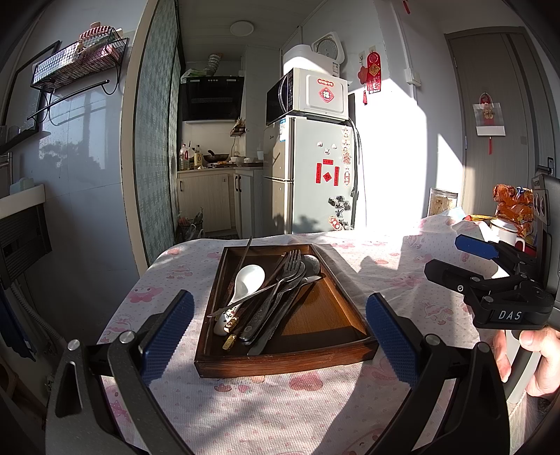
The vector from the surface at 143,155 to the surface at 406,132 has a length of 1.29 m.
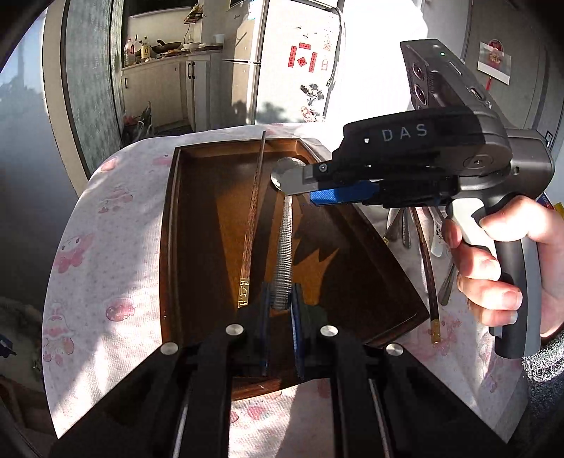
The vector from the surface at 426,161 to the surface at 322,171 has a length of 0.06 m.
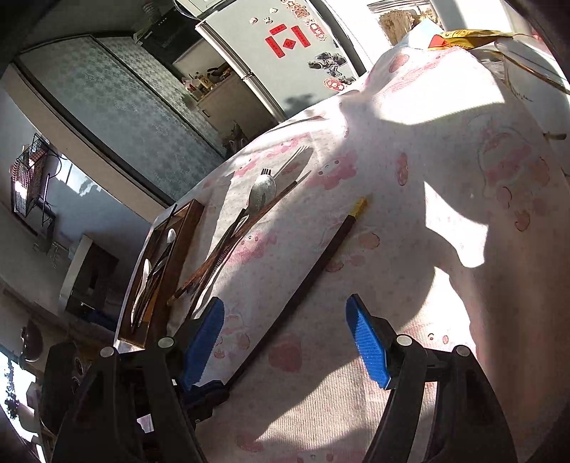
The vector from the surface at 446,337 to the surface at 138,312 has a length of 0.43 m.
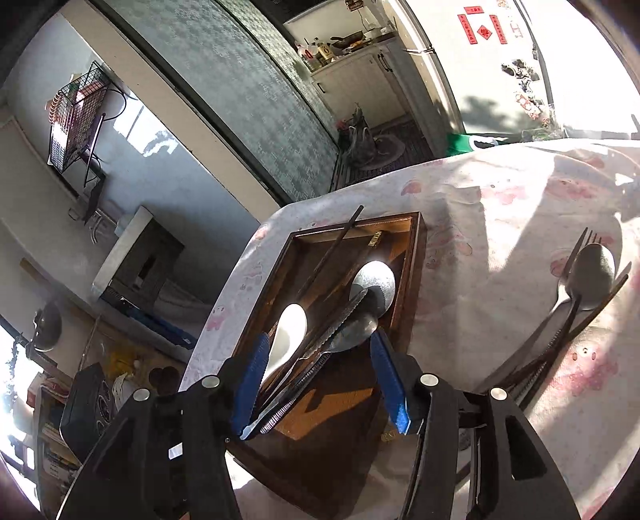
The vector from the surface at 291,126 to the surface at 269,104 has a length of 0.18 m.
